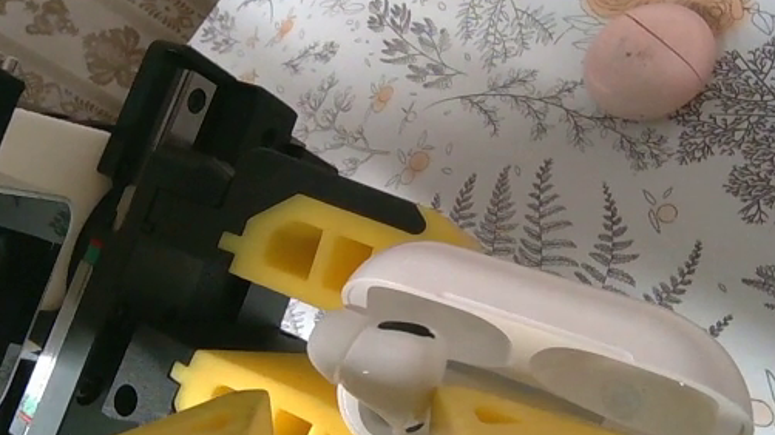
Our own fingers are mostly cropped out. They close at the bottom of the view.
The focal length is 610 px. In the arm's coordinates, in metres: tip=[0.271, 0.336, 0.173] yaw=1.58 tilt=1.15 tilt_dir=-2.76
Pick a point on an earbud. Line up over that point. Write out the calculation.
Earbud: pixel (377, 364)
Where the gripper would land: (365, 419)
Error right in the picture ≈ 0.007 m
Error up in the picture ≈ 0.006 m
Picture right, in the arm's axes = (cos(yaw), sin(yaw)) = (cos(1.58), sin(1.58)) = (-0.009, 1.000)
Picture up, in the arm's axes = (-sin(yaw), cos(yaw)) = (-1.000, -0.009)
Move = error right × picture right + error up × picture up = 0.007 × (-0.009, 1.000) + 0.006 × (-1.000, -0.009) = (-0.006, 0.007) m
New position = tip + move = (0.271, 0.336) + (-0.006, 0.007) = (0.265, 0.343) m
Distance to move = √((-0.006)² + 0.007²) = 0.009 m
Lined up already (within 0.02 m)? 0.009 < 0.02, so yes
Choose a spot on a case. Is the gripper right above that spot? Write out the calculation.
Case: pixel (570, 333)
Where the gripper would land: (365, 419)
Error right in the picture ≈ 0.035 m
Error up in the picture ≈ 0.006 m
Picture right, in the arm's axes = (cos(yaw), sin(yaw)) = (cos(1.58), sin(1.58)) = (-0.009, 1.000)
Picture up, in the arm's axes = (-sin(yaw), cos(yaw)) = (-1.000, -0.009)
Move = error right × picture right + error up × picture up = 0.035 × (-0.009, 1.000) + 0.006 × (-1.000, -0.009) = (-0.006, 0.035) m
New position = tip + move = (0.271, 0.336) + (-0.006, 0.035) = (0.265, 0.371) m
Distance to move = √((-0.006)² + 0.035²) = 0.036 m
Lined up (within 0.02 m)? 0.036 ≥ 0.02, so no
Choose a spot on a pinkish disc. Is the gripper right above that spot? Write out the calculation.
Pinkish disc: pixel (650, 56)
Where the gripper would land: (365, 419)
Error right in the picture ≈ 0.049 m
Error up in the picture ≈ 0.148 m
Picture right, in the arm's axes = (cos(yaw), sin(yaw)) = (cos(1.58), sin(1.58)) = (-0.009, 1.000)
Picture up, in the arm's axes = (-sin(yaw), cos(yaw)) = (-1.000, -0.009)
Move = error right × picture right + error up × picture up = 0.049 × (-0.009, 1.000) + 0.148 × (-1.000, -0.009) = (-0.148, 0.048) m
New position = tip + move = (0.271, 0.336) + (-0.148, 0.048) = (0.123, 0.384) m
Distance to move = √((-0.148)² + 0.048²) = 0.156 m
Lined up (within 0.02 m)? 0.156 ≥ 0.02, so no
